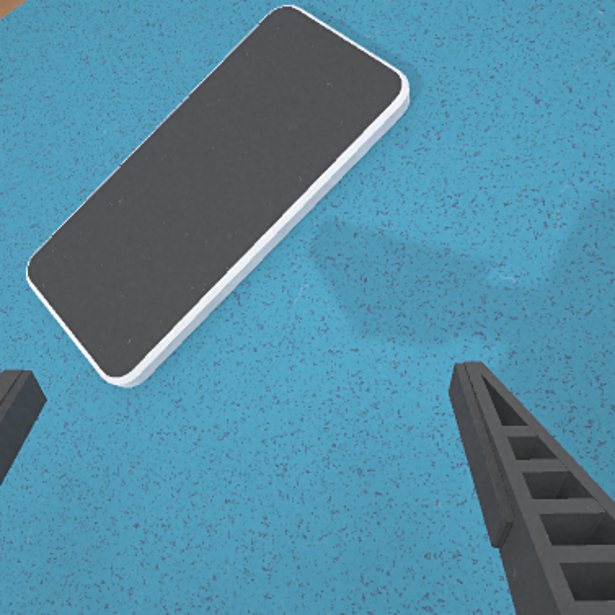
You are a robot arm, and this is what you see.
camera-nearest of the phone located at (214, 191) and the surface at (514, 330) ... the surface at (514, 330)
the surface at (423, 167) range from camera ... 0.170 meters
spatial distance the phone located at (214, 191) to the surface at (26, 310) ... 0.086 meters
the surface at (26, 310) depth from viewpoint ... 0.195 meters
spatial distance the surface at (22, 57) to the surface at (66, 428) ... 0.174 meters
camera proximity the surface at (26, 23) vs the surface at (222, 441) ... the surface at (222, 441)
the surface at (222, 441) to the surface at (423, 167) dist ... 0.110 meters
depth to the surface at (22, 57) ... 0.242 meters
